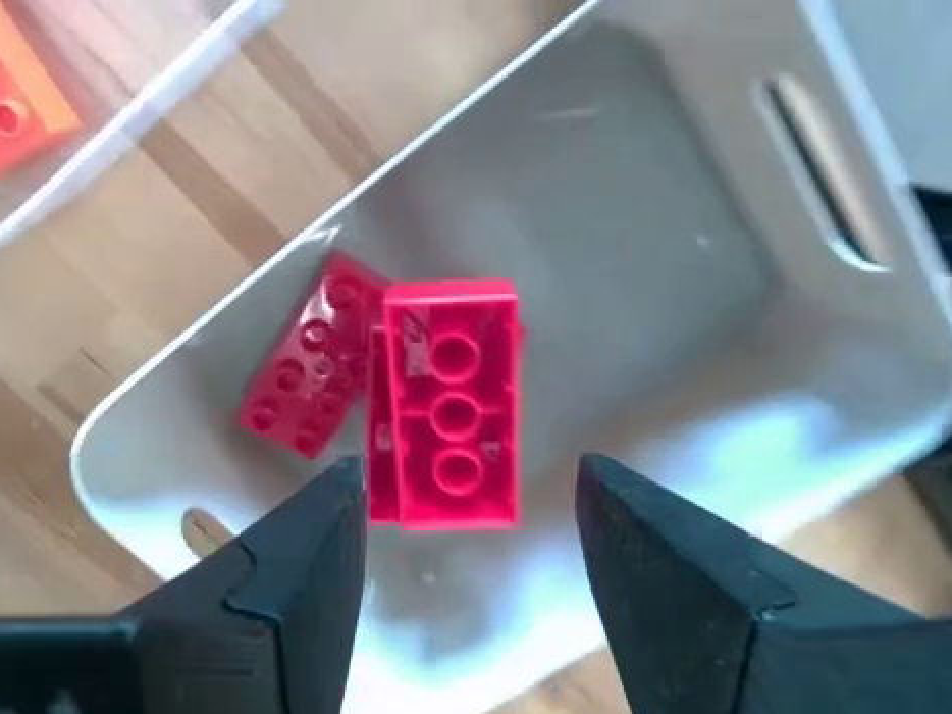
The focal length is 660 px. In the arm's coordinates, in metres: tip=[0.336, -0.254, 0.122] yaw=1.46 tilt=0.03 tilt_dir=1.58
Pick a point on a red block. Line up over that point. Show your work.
Red block: at (451, 317)
Going straight down, the gripper lands at: (456, 372)
Offset right in the image ≈ -0.001 m
Offset up in the image ≈ 0.012 m
Image right, in the arm's axes = (cos(yaw), sin(yaw)) = (cos(1.46), sin(1.46)) = (0.111, 0.994)
Image up, in the arm's axes = (-sin(yaw), cos(yaw)) = (-0.994, 0.111)
Move = offset right · image right + offset up · image up = -0.001 · (0.111, 0.994) + 0.012 · (-0.994, 0.111) = (-0.012, 0.000) m
Target = tip + move = (0.336, -0.254) + (-0.012, 0.000) = (0.324, -0.254) m
Distance to move = √((-0.012)² + 0.000²) = 0.012 m
Already lined up (within 0.02 m)? 0.012 < 0.02, so yes
